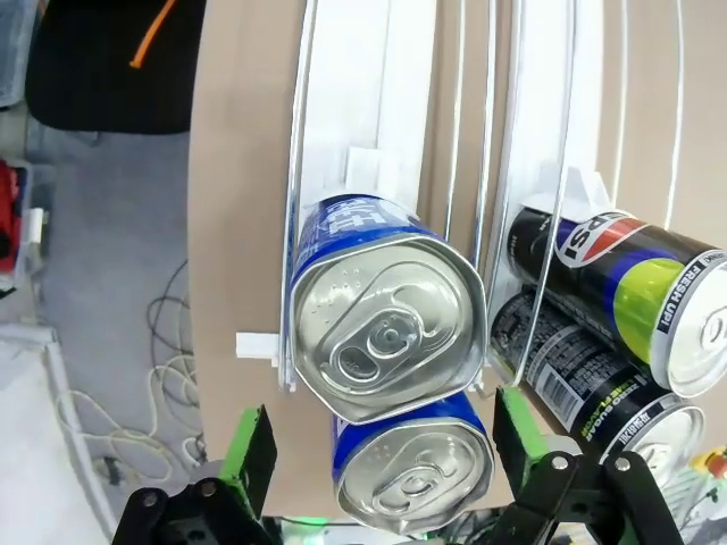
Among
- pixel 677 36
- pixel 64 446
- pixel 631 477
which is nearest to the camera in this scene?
pixel 631 477

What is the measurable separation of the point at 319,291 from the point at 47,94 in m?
0.873

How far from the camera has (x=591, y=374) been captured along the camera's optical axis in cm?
16.0

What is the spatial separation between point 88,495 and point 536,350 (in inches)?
74.32

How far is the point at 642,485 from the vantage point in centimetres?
7.7

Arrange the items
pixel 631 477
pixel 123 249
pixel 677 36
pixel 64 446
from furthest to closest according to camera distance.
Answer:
1. pixel 64 446
2. pixel 123 249
3. pixel 677 36
4. pixel 631 477

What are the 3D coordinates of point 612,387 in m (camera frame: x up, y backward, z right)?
(-0.039, -0.146, 0.099)

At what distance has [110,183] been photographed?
3.337 feet

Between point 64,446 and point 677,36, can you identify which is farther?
point 64,446

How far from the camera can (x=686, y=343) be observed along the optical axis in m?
0.111

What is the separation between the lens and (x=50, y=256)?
3.450ft

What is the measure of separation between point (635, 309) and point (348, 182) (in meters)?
0.155

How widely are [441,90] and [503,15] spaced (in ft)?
0.216

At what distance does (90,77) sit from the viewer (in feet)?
1.859

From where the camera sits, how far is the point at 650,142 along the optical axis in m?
0.236

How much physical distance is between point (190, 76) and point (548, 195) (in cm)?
65.7

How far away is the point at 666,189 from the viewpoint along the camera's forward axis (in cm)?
25.0

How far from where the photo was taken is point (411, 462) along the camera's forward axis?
11.2 centimetres

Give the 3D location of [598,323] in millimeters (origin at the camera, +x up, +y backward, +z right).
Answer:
(-12, -152, 94)

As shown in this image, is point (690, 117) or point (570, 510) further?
point (690, 117)

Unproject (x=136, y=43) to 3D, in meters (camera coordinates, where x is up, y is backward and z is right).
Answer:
(0.452, -0.559, -0.424)

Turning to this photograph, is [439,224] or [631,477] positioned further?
[439,224]

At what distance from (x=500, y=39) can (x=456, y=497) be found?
0.237 m
